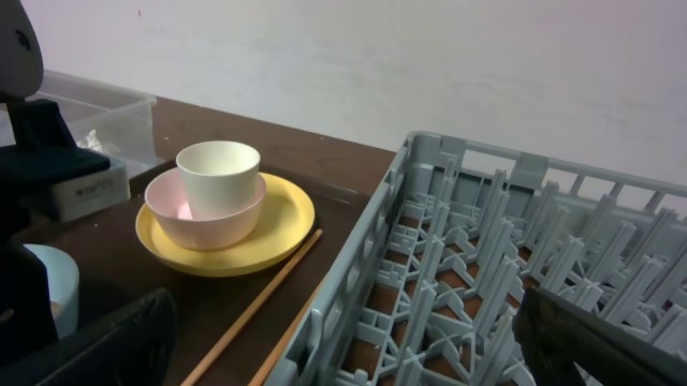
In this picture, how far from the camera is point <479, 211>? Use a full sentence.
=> Point <479, 211> sits 439 mm from the camera.
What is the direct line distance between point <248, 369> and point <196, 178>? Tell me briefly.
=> Straight-line distance, point <248, 369> to point <196, 178>: 164 mm.
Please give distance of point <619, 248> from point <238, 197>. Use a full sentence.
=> The vector from point <619, 248> to point <238, 197> has a length of 367 mm.
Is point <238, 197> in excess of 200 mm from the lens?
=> yes
